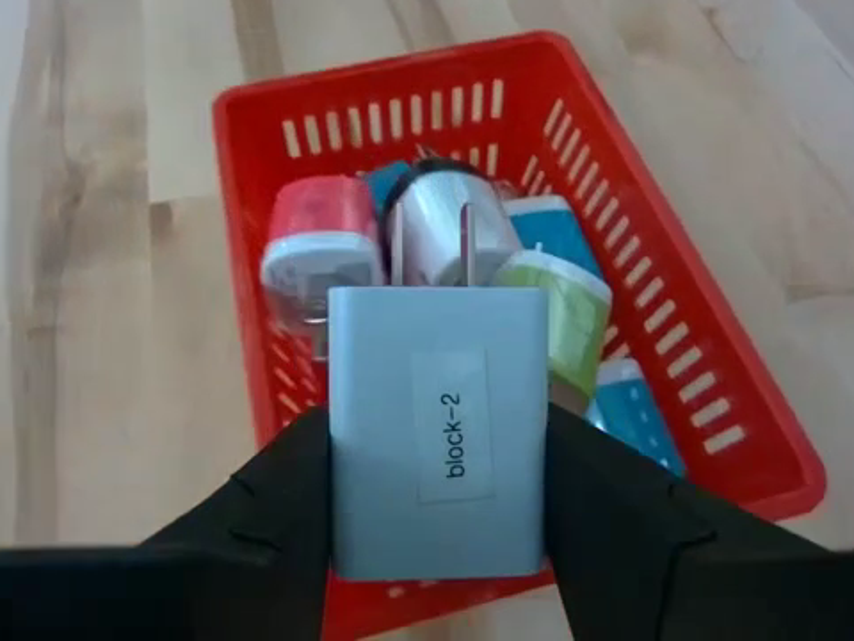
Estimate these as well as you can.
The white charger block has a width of 3.2 cm.
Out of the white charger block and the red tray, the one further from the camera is the red tray.
